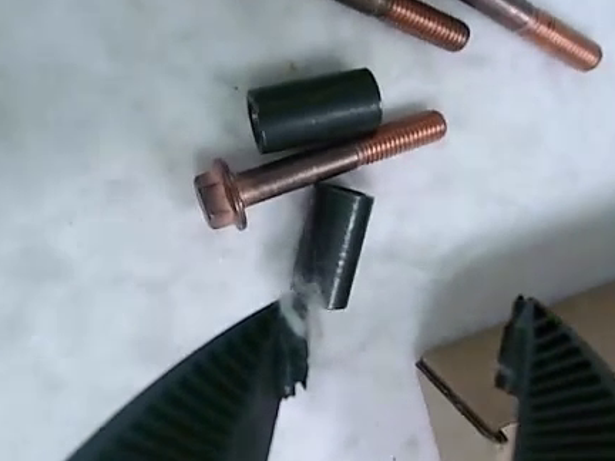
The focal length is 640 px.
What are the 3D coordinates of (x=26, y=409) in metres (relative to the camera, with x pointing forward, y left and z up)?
(0.177, 0.075, -0.048)

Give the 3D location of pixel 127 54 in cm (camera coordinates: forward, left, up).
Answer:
(16.8, 4.6, 4.5)

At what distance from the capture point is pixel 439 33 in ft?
0.583

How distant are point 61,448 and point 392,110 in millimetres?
132

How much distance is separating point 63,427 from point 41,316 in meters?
0.032

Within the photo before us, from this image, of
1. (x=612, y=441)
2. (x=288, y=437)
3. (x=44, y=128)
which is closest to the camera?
(x=612, y=441)

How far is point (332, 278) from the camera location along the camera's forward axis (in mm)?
175

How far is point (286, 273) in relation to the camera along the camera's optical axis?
18.7 cm

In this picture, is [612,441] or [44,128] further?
[44,128]

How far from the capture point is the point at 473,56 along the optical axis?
0.188 metres

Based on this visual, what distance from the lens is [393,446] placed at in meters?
0.204

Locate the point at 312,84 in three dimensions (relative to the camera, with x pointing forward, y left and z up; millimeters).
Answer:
(165, -1, 38)

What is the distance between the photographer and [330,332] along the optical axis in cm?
19.3

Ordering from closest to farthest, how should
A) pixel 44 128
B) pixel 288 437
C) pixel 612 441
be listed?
pixel 612 441 → pixel 44 128 → pixel 288 437

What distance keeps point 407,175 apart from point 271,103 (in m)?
0.051

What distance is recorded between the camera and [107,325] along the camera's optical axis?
17.8 centimetres

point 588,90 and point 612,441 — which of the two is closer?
point 612,441

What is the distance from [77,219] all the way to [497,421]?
0.395 feet

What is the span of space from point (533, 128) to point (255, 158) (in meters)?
0.087

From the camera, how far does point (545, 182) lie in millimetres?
201

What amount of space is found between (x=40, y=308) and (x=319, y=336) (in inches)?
3.02

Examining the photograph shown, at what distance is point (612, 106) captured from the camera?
20.1 cm

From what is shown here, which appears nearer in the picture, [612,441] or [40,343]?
[612,441]
